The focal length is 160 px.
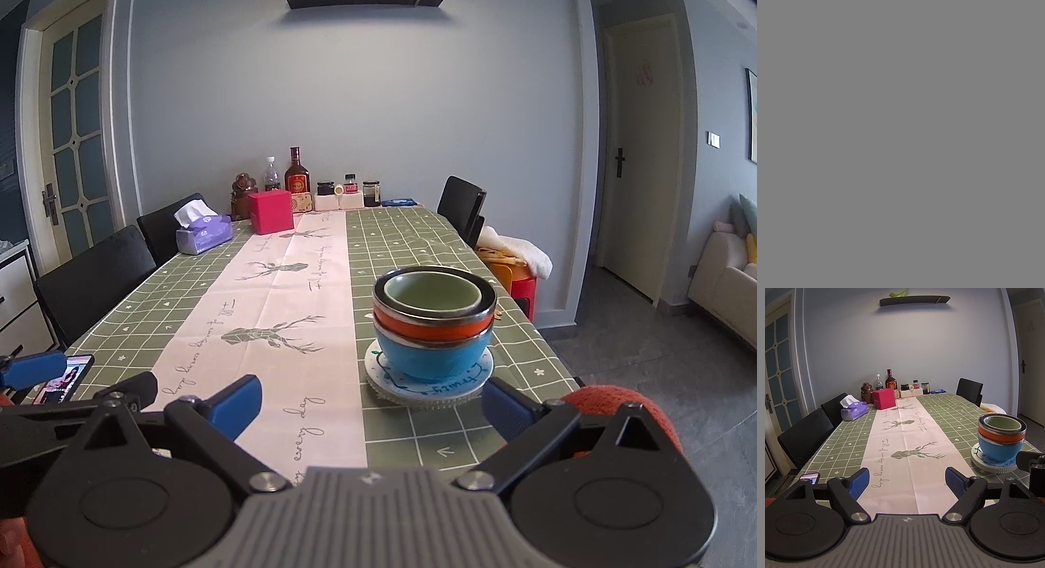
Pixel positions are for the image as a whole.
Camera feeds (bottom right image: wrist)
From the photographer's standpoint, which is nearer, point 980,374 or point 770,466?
point 980,374

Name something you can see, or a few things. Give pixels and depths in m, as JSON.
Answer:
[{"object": "plate", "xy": [992, 464], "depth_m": 0.339}, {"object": "pink box", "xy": [884, 399], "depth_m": 1.028}, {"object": "tissue box", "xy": [854, 411], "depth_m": 0.895}]

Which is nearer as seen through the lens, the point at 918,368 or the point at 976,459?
the point at 976,459

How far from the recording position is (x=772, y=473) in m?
1.553

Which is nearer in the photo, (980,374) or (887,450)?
(887,450)

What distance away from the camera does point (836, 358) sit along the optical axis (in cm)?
125.2

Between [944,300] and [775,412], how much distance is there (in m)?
2.208

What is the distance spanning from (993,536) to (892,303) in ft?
5.042

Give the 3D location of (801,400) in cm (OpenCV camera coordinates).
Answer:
(-102.0, -27.8, 133.2)

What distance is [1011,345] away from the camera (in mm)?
1250

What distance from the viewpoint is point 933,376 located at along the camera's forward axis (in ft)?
4.490

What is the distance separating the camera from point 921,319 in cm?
117.9

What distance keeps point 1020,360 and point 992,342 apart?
1.692 meters

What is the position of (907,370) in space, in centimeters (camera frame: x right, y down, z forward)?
(2.3, -50.2, 133.4)

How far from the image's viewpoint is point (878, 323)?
116.9cm

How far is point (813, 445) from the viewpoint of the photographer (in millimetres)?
614

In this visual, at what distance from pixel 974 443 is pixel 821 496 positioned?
49.2 centimetres

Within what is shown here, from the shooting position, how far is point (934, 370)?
1.351m
